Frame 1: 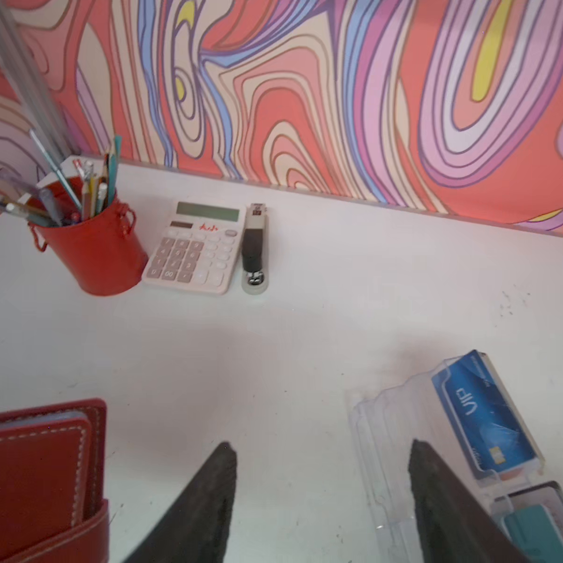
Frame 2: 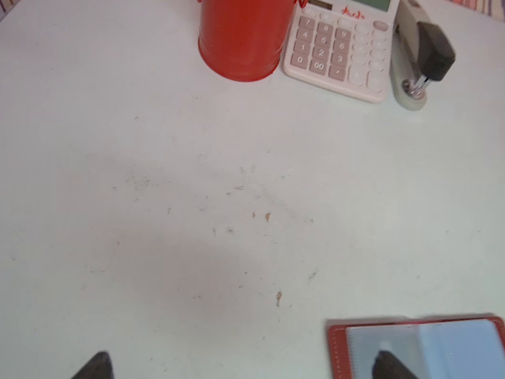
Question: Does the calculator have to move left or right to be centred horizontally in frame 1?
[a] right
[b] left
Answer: a

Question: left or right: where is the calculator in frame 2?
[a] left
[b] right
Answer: b

